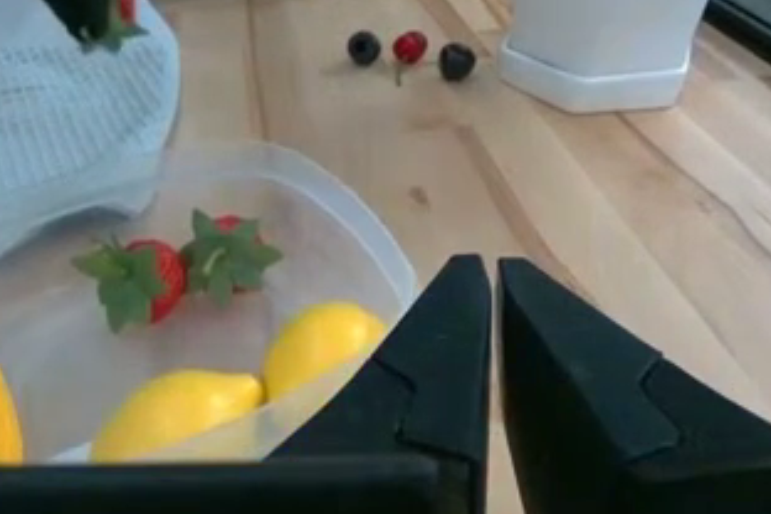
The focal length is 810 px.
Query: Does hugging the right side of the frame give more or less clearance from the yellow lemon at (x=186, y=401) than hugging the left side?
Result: more
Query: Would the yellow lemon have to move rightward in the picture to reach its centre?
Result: yes
